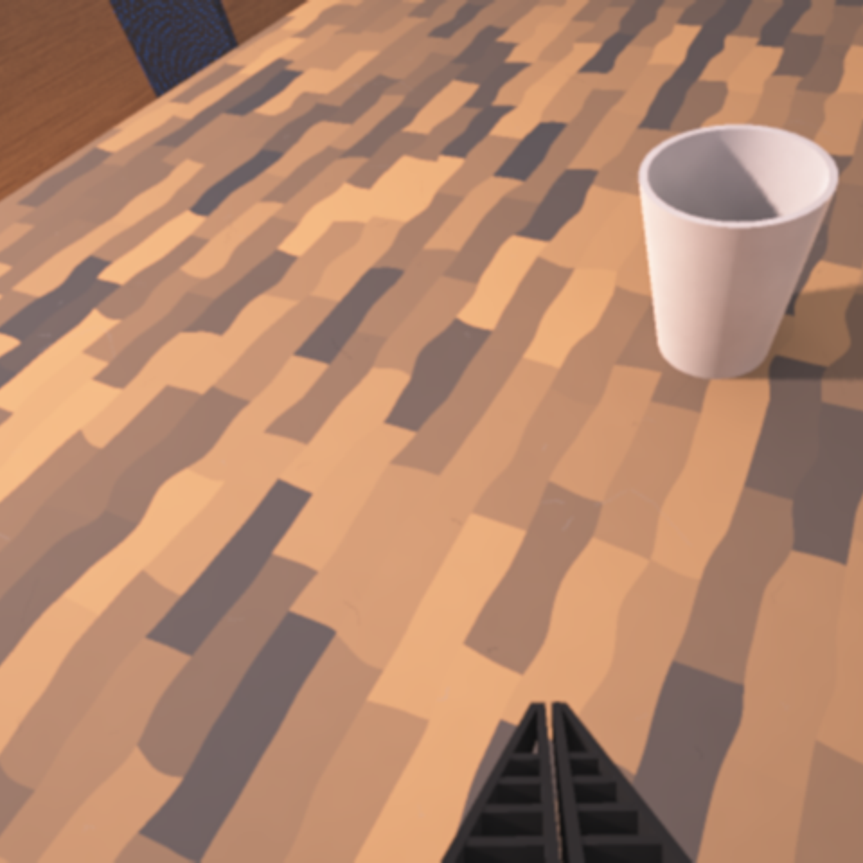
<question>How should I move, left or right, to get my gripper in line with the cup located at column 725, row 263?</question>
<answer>right</answer>
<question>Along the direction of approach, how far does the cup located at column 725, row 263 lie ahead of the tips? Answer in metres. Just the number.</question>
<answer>0.136</answer>
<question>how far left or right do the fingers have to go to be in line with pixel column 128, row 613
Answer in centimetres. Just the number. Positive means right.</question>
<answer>-15.5</answer>
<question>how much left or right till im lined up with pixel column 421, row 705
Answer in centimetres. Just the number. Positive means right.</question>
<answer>-3.8</answer>
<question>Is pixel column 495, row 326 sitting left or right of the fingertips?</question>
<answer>left</answer>
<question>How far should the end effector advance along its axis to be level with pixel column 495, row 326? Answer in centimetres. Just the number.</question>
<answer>23.1</answer>
